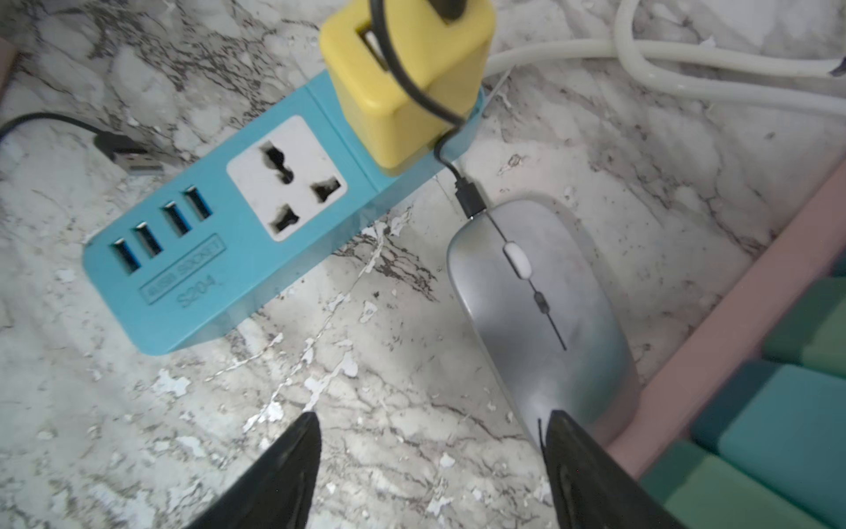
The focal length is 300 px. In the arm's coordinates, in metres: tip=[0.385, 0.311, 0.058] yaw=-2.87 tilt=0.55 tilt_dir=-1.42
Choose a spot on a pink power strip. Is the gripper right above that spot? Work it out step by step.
Pink power strip: pixel (732, 320)
Where the gripper would land: (420, 386)
Offset right in the image ≈ 0.144 m
Offset up in the image ≈ 0.029 m
Image right, in the arm's axes = (cos(yaw), sin(yaw)) = (cos(-2.87), sin(-2.87)) = (-0.963, -0.268)
Image up, in the arm's axes = (-sin(yaw), cos(yaw)) = (0.268, -0.963)
Move = offset right × image right + offset up × image up = 0.144 × (-0.963, -0.268) + 0.029 × (0.268, -0.963) = (-0.131, -0.067) m
Target = tip + move = (0.385, 0.311) + (-0.131, -0.067) = (0.254, 0.244) m
Length of the move = √((-0.131)² + (-0.067)²) = 0.147 m
Lined up (within 0.02 m)? 0.147 ≥ 0.02, so no
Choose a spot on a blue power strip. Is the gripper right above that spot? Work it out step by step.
Blue power strip: pixel (205, 257)
Where the gripper would land: (420, 386)
Offset right in the image ≈ -0.081 m
Offset up in the image ≈ 0.053 m
Image right, in the arm's axes = (cos(yaw), sin(yaw)) = (cos(-2.87), sin(-2.87)) = (-0.963, -0.268)
Image up, in the arm's axes = (-sin(yaw), cos(yaw)) = (0.268, -0.963)
Move = offset right × image right + offset up × image up = -0.081 × (-0.963, -0.268) + 0.053 × (0.268, -0.963) = (0.092, -0.029) m
Target = tip + move = (0.385, 0.311) + (0.092, -0.029) = (0.477, 0.282) m
Length of the move = √(0.092² + (-0.029)²) = 0.096 m
Lined up (within 0.02 m)? 0.096 ≥ 0.02, so no
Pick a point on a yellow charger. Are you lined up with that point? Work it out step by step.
Yellow charger: pixel (375, 93)
Where the gripper would land: (420, 386)
Offset right in the image ≈ -0.015 m
Offset up in the image ≈ 0.084 m
Image right, in the arm's axes = (cos(yaw), sin(yaw)) = (cos(-2.87), sin(-2.87)) = (-0.963, -0.268)
Image up, in the arm's axes = (-sin(yaw), cos(yaw)) = (0.268, -0.963)
Move = offset right × image right + offset up × image up = -0.015 × (-0.963, -0.268) + 0.084 × (0.268, -0.963) = (0.037, -0.077) m
Target = tip + move = (0.385, 0.311) + (0.037, -0.077) = (0.422, 0.234) m
Length of the move = √(0.037² + (-0.077)²) = 0.085 m
Lined up (within 0.02 m)? 0.085 ≥ 0.02, so no
